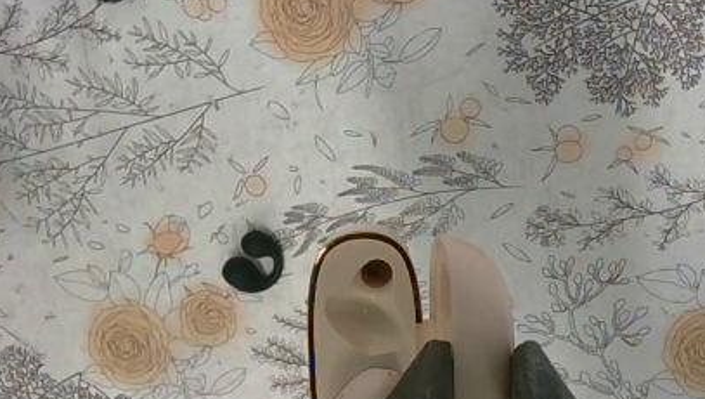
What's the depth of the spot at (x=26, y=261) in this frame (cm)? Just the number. 36.8
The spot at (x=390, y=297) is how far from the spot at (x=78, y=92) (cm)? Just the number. 24.0
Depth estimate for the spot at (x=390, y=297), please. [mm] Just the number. 155
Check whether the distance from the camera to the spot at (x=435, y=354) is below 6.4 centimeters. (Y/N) N
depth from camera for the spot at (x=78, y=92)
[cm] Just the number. 35.1
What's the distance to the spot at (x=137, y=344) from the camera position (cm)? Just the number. 36.0
